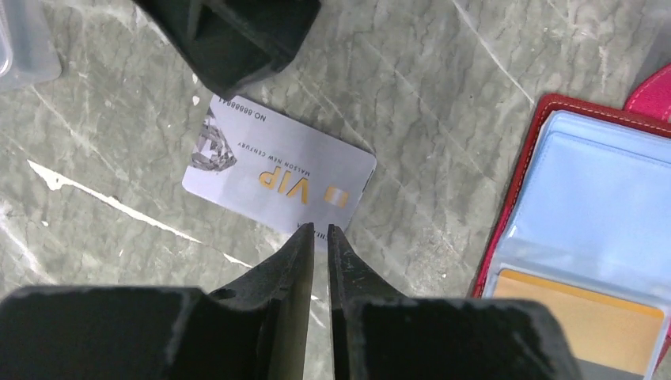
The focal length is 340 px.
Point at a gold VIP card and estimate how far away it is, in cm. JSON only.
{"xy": [278, 172], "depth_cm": 17.1}
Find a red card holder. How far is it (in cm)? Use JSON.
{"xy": [555, 102], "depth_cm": 16.2}
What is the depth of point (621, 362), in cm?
17.6
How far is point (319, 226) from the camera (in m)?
0.176
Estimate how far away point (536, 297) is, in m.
0.173
